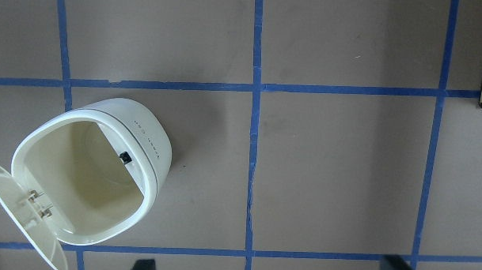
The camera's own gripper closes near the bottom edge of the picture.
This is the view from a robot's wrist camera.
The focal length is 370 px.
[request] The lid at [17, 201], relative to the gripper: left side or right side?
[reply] Left, judging by the image.
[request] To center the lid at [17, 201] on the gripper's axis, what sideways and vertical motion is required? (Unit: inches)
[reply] It's 8.7 inches left and 0.9 inches down.
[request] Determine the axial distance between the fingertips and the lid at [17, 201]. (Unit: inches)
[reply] Still 7.2 inches.
